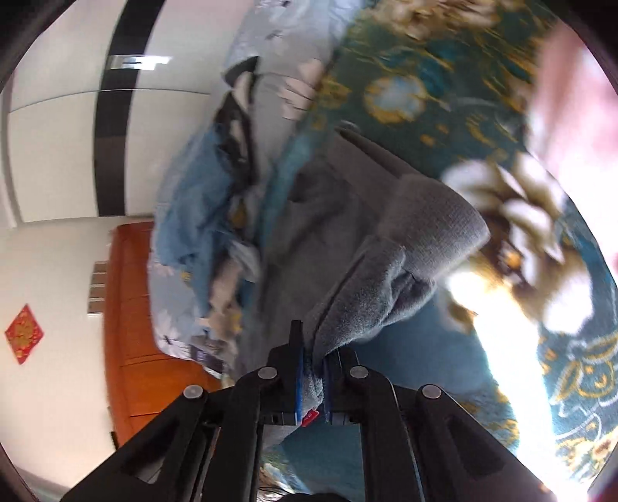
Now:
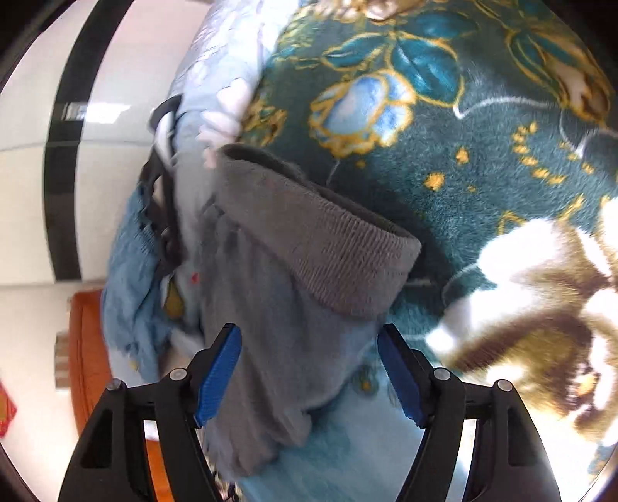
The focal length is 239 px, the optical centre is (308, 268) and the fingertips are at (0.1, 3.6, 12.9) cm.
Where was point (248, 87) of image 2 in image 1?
[322, 65]
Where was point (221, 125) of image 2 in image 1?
[299, 89]
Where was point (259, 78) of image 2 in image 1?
[330, 60]
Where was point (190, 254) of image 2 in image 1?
[261, 179]
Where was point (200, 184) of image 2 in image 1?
[280, 129]
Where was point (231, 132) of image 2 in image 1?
[307, 95]
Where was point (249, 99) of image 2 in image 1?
[322, 73]
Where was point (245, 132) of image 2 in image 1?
[317, 97]
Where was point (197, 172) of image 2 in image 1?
[277, 120]
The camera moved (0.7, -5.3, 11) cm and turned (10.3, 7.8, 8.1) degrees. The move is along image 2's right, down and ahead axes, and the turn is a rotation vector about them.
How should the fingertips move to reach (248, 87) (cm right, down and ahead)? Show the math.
In image 1: (322, 65)
Lens distortion: too large to triangulate
Estimated depth ~ 20.3 cm
Right of the camera ~ -6.7 cm
Down from the camera ~ -20.2 cm
Offset = (right, down, depth) - fingertips = (-6.7, -20.2, 20.3) - (0.1, 3.6, 12.9) = (-6.8, -23.8, 7.4) cm
Between the fingers? no
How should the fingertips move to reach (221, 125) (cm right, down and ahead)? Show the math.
In image 1: (299, 89)
Lens distortion: too large to triangulate
Estimated depth ~ 23.0 cm
Right of the camera ~ -10.3 cm
Down from the camera ~ -16.7 cm
Offset = (right, down, depth) - fingertips = (-10.3, -16.7, 23.0) - (0.1, 3.6, 12.9) = (-10.4, -20.3, 10.1) cm
Between the fingers? no
